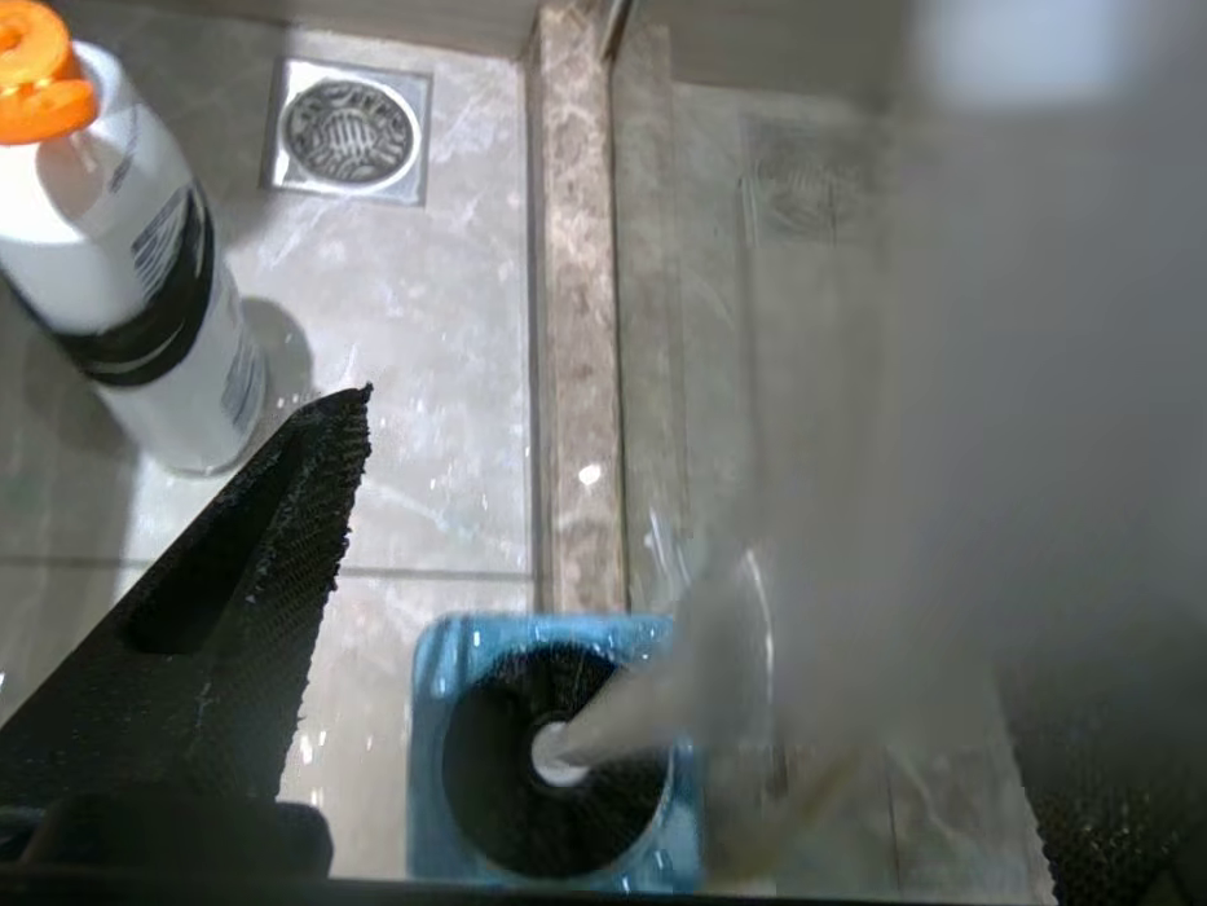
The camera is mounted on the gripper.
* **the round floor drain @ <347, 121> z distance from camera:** 21.4 in
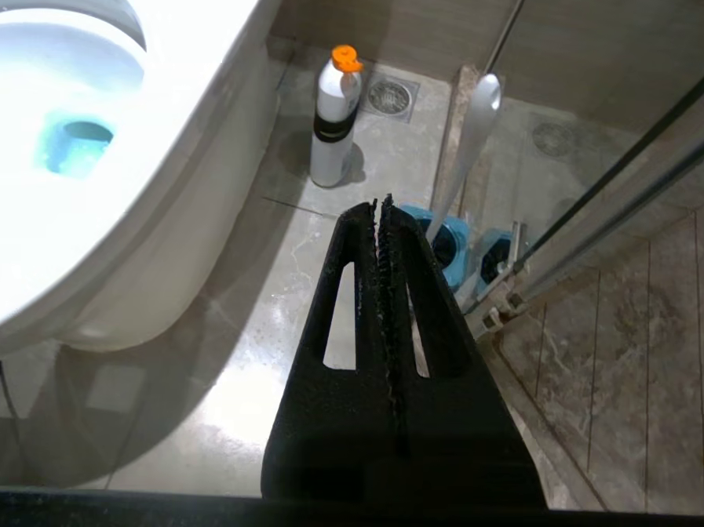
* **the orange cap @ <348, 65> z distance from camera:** 25.1 in
